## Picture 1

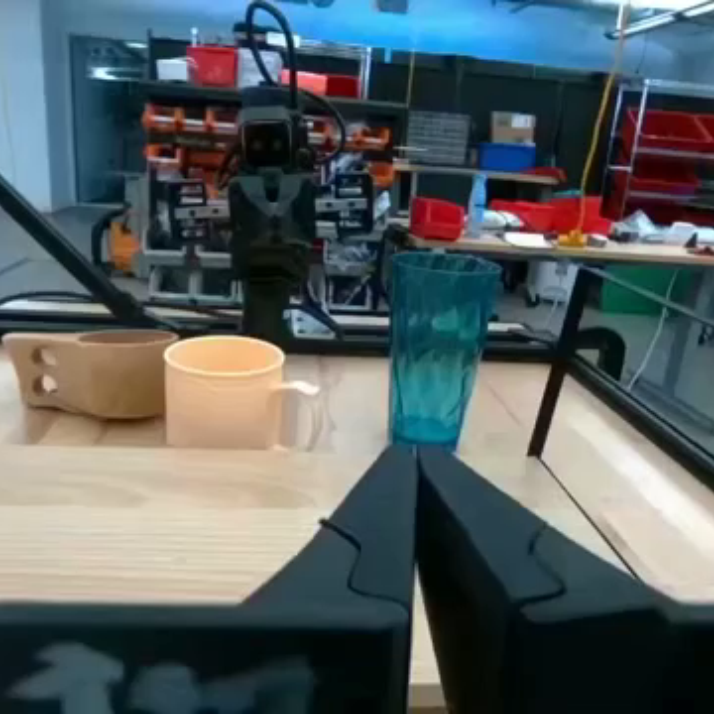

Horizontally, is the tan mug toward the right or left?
left
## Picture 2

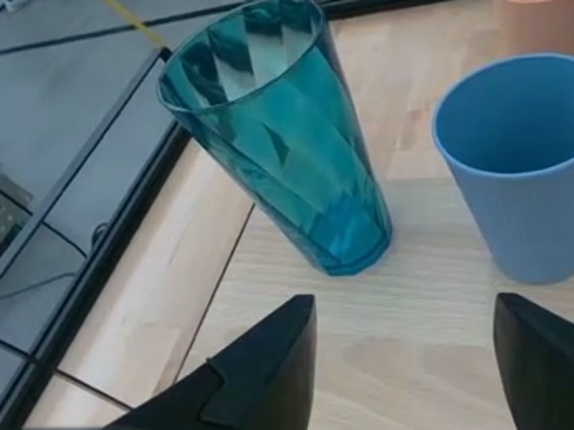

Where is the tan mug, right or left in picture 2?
right
